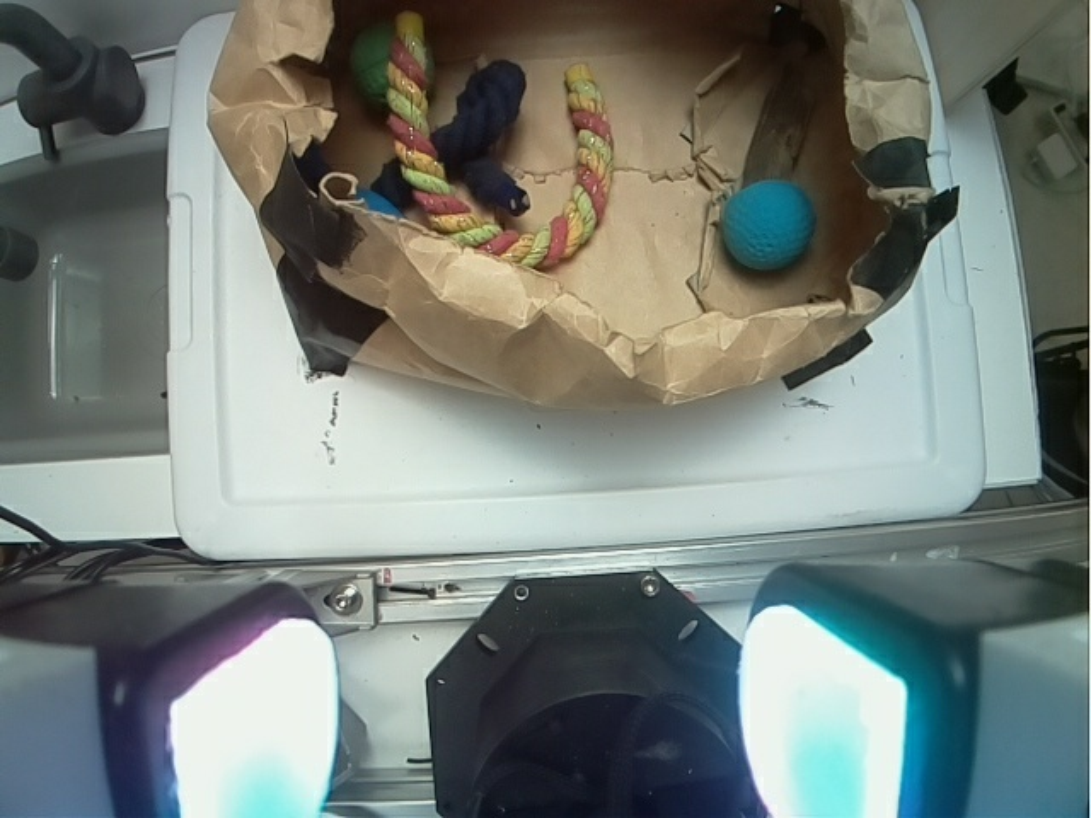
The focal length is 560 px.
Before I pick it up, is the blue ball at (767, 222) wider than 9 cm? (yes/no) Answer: no
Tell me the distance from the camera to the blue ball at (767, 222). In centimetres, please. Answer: 25.1 cm from the camera.
